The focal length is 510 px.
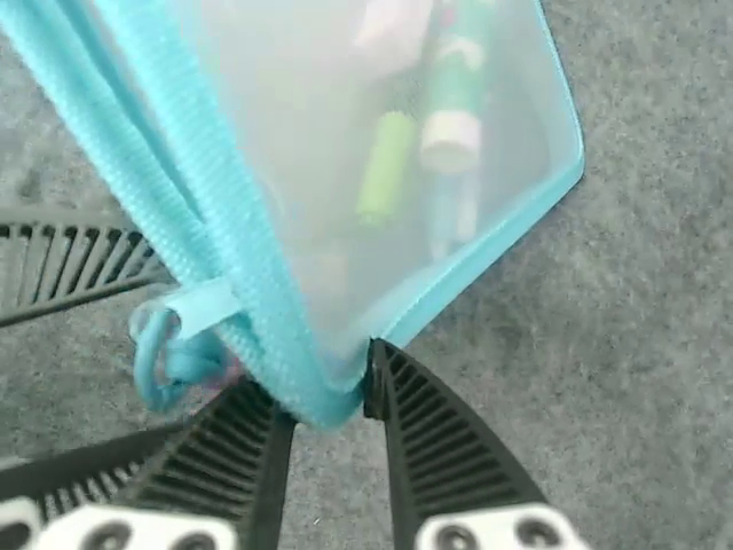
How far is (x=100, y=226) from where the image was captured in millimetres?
121

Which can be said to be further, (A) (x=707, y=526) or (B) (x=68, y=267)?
(A) (x=707, y=526)

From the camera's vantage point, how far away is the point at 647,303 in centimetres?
24.7

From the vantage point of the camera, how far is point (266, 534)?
0.085m

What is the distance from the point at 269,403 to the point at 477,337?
15.0cm

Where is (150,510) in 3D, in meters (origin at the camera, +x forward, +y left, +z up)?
(0.076, 0.033, -0.034)

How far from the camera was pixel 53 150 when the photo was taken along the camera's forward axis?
231 millimetres

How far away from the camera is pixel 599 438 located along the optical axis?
0.244m

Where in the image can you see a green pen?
(384,166)

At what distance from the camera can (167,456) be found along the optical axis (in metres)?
0.088

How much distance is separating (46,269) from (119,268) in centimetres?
1.5

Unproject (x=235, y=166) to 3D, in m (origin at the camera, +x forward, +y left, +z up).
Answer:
(0.096, 0.026, 0.020)

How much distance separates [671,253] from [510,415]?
11.0 cm

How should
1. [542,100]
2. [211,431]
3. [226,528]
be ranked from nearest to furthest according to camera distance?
[226,528]
[211,431]
[542,100]

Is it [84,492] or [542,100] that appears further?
[542,100]

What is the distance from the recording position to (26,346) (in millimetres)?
230

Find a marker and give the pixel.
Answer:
[449, 109]

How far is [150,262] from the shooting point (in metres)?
0.127

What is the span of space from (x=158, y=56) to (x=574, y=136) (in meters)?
0.205
